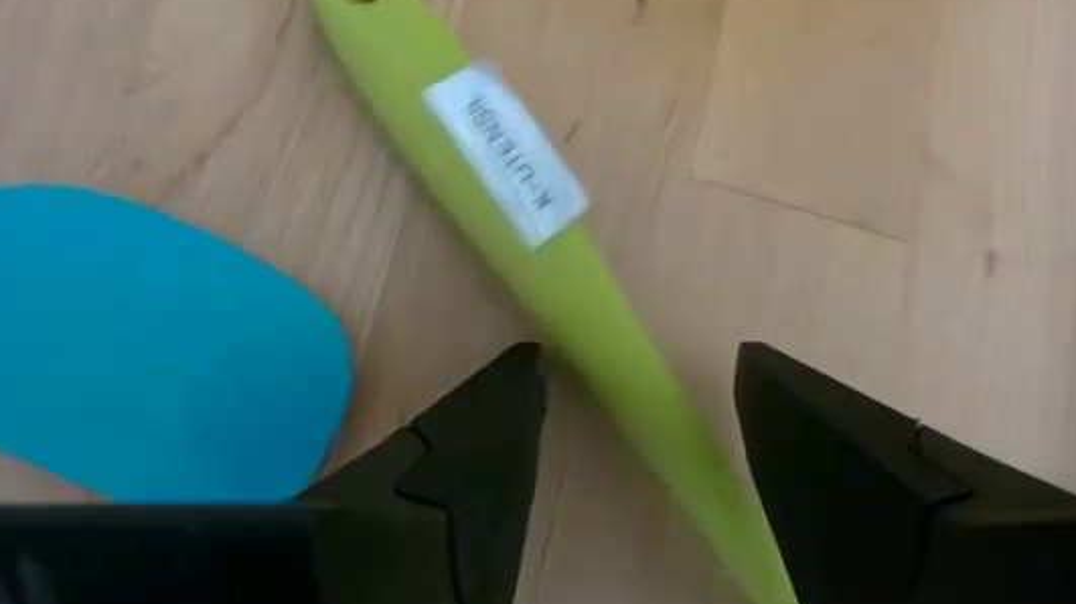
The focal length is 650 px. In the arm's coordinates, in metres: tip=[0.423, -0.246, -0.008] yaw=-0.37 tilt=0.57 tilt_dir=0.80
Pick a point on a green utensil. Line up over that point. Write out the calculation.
Green utensil: at (527, 232)
Spot straight below the gripper: (634, 366)
Gap right in the picture ≈ -0.021 m
Gap up in the picture ≈ 0.018 m
Picture right, in the arm's axes = (cos(yaw), sin(yaw)) = (cos(-0.37), sin(-0.37)) = (0.932, -0.362)
Picture up, in the arm's axes = (-sin(yaw), cos(yaw)) = (0.362, 0.932)
Move = gap right × picture right + gap up × picture up = -0.021 × (0.932, -0.362) + 0.018 × (0.362, 0.932) = (-0.013, 0.024) m
Goal = tip + move = (0.423, -0.246) + (-0.013, 0.024) = (0.410, -0.222) m
Length of the move = √((-0.013)² + 0.024²) = 0.027 m
Lined up before moving (within 0.02 m)? 0.027 ≥ 0.02, so no
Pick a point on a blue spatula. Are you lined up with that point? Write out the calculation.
Blue spatula: at (112, 345)
Spot straight below the gripper: (634, 366)
Gap right in the picture ≈ -0.073 m
Gap up in the picture ≈ 0.002 m
Picture right, in the arm's axes = (cos(yaw), sin(yaw)) = (cos(-0.37), sin(-0.37)) = (0.932, -0.362)
Picture up, in the arm's axes = (-sin(yaw), cos(yaw)) = (0.362, 0.932)
Move = gap right × picture right + gap up × picture up = -0.073 × (0.932, -0.362) + 0.002 × (0.362, 0.932) = (-0.067, 0.028) m
Goal = tip + move = (0.423, -0.246) + (-0.067, 0.028) = (0.356, -0.218) m
Length of the move = √((-0.067)² + 0.028²) = 0.073 m
Lined up (within 0.02 m)? 0.073 ≥ 0.02, so no
